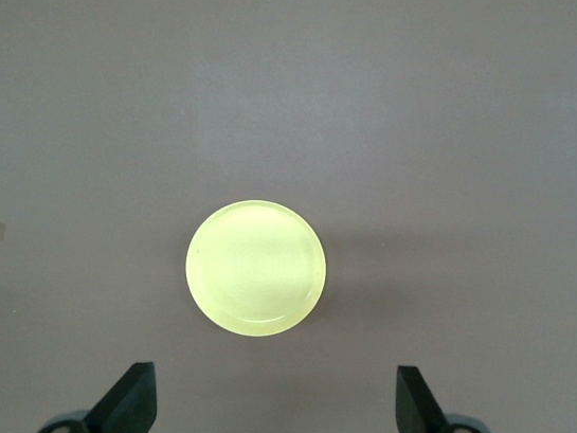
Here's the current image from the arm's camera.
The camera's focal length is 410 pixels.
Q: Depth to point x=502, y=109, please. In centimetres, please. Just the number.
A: 53
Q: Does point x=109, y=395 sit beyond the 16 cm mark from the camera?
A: no
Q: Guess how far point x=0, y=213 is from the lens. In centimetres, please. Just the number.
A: 57
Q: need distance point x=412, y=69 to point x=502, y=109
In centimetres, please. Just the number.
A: 13
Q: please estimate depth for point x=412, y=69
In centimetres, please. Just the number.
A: 53
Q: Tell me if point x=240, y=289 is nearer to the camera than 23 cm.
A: no
